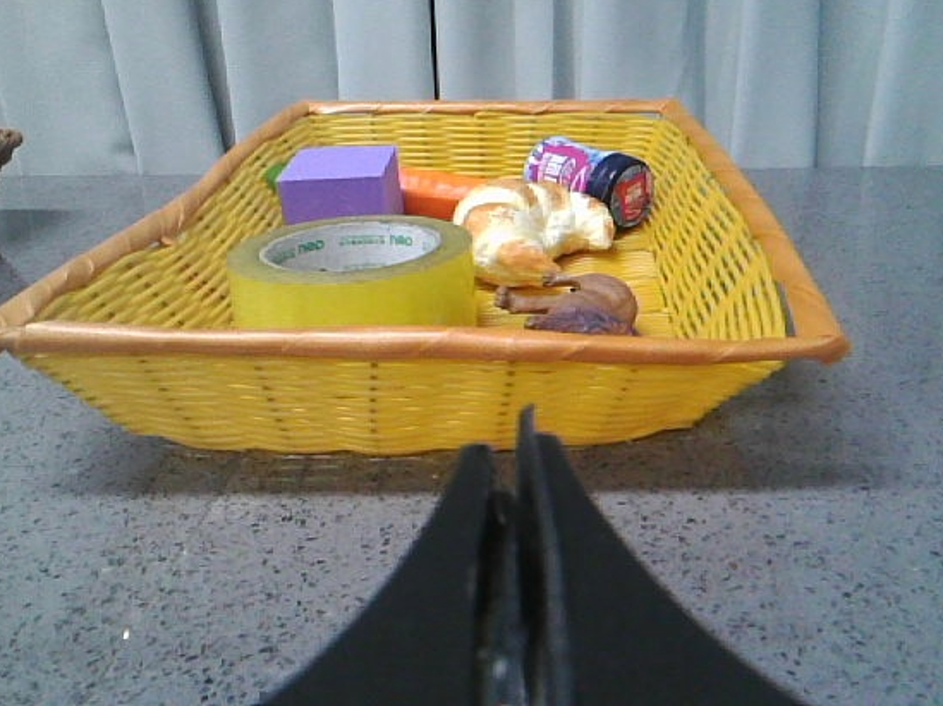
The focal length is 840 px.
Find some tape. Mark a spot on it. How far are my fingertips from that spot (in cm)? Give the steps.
Where the fingertips would meet: at (517, 506), depth ≈ 11.7 cm
Tape: at (392, 268), depth ≈ 35.0 cm
Ahead = object depth - fingertip depth = 35.0 - 11.7 = 23.3 cm
Right of the fingertips ≈ -4.6 cm
Down from the fingertips ≈ -3.4 cm
Distance = √(ahead² + right² + down²) = √(23.3² + (-4.6)² + (-3.4)²) = 24.0 cm
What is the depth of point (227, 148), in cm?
80.4
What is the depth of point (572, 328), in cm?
34.2
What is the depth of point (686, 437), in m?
0.33
